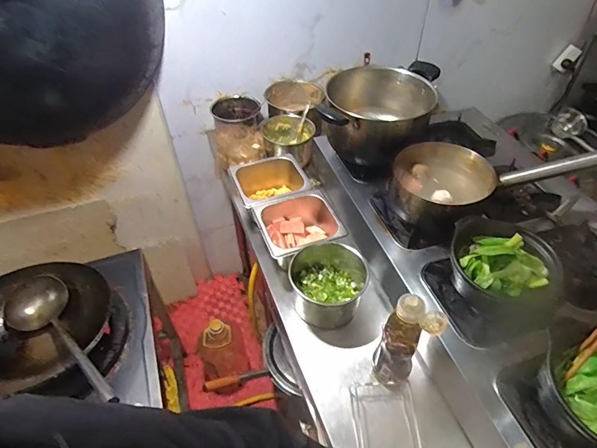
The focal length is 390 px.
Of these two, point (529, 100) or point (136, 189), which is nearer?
point (136, 189)

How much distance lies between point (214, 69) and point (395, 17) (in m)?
0.605

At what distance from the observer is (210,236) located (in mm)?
1543

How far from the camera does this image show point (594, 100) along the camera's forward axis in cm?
161.8

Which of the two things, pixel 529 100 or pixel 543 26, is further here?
pixel 529 100

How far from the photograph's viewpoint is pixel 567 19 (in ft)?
4.787

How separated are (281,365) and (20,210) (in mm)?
895

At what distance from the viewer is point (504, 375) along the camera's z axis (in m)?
0.599

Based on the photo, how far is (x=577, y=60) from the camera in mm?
1588

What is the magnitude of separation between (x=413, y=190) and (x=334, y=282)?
254 millimetres

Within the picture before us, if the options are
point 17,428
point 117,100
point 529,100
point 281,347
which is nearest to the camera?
point 17,428

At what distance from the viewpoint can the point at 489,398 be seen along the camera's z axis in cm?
58.3

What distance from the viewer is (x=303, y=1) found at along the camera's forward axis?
1151 millimetres

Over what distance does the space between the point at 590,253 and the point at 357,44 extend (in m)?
0.898

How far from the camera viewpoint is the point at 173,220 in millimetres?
1389

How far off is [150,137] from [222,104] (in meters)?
0.245

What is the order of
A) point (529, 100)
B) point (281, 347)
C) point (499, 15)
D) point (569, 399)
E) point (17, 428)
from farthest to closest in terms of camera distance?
point (529, 100)
point (499, 15)
point (281, 347)
point (569, 399)
point (17, 428)

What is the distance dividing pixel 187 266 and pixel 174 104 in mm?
650

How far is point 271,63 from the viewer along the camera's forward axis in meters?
1.230

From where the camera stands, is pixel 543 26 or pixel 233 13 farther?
pixel 543 26

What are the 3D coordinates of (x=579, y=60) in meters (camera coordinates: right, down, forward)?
(1.159, -0.672, 1.591)

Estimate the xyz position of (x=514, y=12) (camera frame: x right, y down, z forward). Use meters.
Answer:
(0.766, -0.748, 1.368)

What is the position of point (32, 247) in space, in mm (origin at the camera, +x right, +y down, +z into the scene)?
(-855, 74, 1240)
